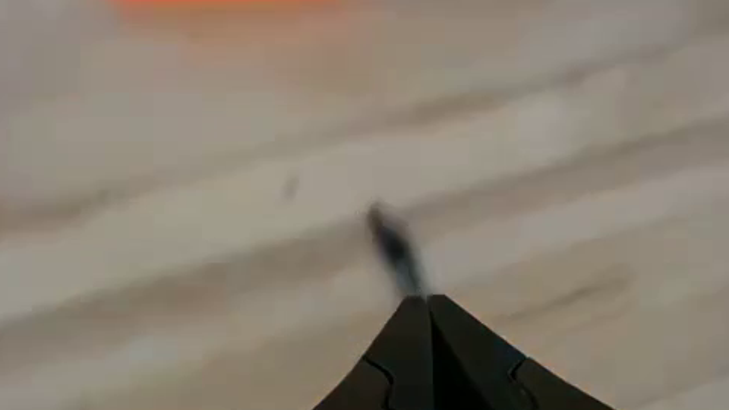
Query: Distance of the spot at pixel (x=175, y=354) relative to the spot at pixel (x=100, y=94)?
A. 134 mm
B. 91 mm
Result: A
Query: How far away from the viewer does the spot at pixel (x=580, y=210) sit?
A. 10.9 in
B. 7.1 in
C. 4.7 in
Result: A
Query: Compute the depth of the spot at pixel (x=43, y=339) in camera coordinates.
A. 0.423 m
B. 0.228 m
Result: B
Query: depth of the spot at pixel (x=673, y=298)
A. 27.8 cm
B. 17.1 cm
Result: A
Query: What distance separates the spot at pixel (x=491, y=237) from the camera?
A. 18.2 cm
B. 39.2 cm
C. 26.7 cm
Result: C
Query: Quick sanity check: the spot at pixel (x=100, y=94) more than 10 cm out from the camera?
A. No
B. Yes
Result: B
